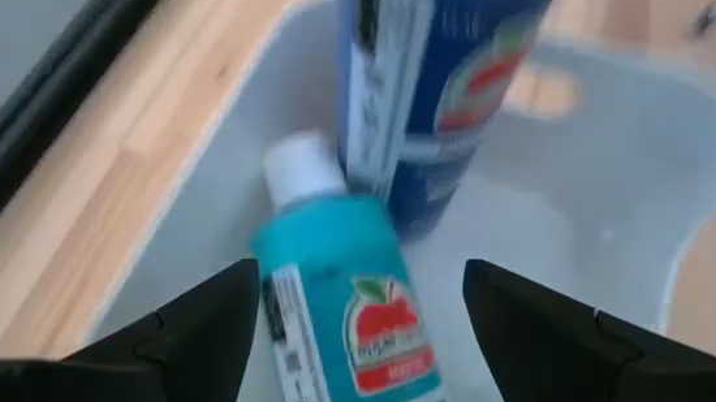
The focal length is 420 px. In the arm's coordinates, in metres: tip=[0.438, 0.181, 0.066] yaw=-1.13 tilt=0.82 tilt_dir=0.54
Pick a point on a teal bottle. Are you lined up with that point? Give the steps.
Teal bottle: pixel (356, 328)
Going straight down, the gripper lands at: (365, 290)
Gap right in the image ≈ -0.002 m
Gap up in the image ≈ -0.010 m
Image right, in the arm's axes = (cos(yaw), sin(yaw)) = (cos(-1.13), sin(-1.13)) = (0.427, -0.904)
Image up, in the arm's axes = (-sin(yaw), cos(yaw)) = (0.904, 0.427)
Move = gap right × image right + gap up × image up = -0.002 × (0.427, -0.904) + (-0.010) × (0.904, 0.427) = (-0.010, -0.002) m
Goal = tip + move = (0.438, 0.181) + (-0.010, -0.002) = (0.428, 0.179) m
Distance to move = √((-0.010)² + (-0.002)²) = 0.010 m
Lined up (within 0.02 m)? 0.010 < 0.02, so yes
